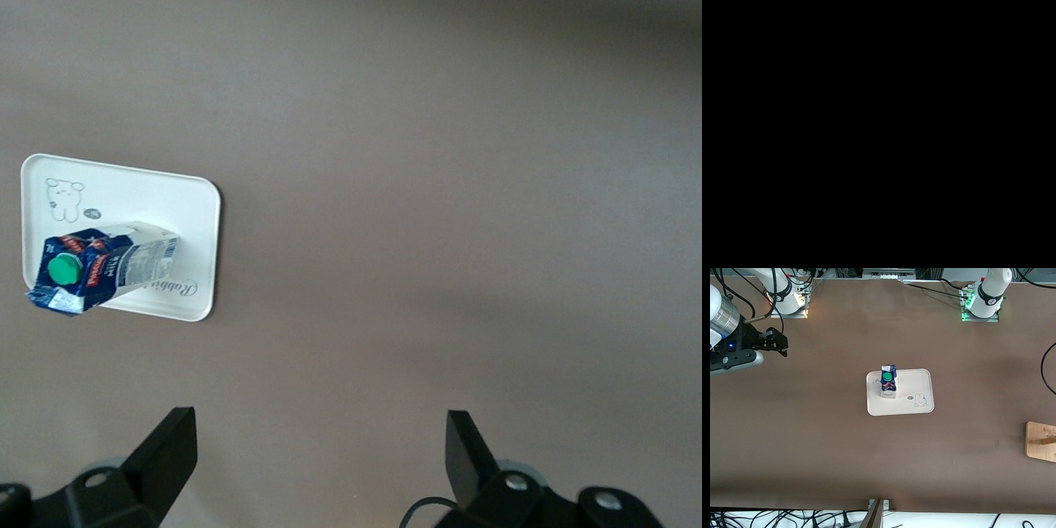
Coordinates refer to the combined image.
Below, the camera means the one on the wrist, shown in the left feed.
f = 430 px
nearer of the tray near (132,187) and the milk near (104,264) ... The milk
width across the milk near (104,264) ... 9.0 centimeters
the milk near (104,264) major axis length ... 19.2 centimeters
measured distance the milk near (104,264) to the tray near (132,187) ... 18.8 centimeters
